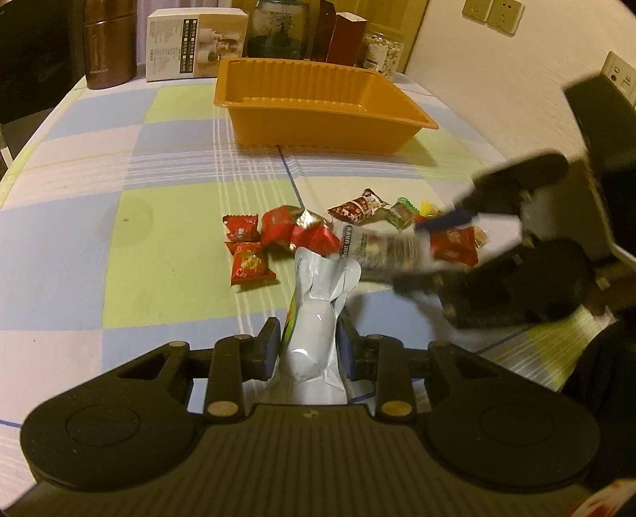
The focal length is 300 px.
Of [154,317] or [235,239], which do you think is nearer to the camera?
[154,317]

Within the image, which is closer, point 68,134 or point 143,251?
point 143,251

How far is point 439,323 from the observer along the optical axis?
21.9 cm

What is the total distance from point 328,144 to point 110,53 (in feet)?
1.449

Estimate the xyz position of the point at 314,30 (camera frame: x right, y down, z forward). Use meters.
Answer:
(0.008, -0.514, 0.547)

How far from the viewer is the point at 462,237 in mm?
246

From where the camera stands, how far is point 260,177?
0.294m

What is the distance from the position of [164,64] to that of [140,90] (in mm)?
65

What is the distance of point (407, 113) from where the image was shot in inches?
14.55

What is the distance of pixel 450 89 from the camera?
58.7cm

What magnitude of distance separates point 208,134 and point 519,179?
0.331 metres

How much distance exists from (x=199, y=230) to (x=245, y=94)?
11.41 inches

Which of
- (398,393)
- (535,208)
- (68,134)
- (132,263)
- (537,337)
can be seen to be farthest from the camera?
(68,134)

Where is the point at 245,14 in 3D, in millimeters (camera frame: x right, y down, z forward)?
(-114, -417, 388)

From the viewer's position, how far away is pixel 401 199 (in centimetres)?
28.9

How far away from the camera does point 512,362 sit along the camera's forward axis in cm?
20.2

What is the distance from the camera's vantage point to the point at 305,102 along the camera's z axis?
43.9cm

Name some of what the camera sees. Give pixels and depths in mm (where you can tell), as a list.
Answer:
- orange tray (318, 107)
- silver packet (322, 302): 149 mm
- checked tablecloth (80, 239): 199 mm
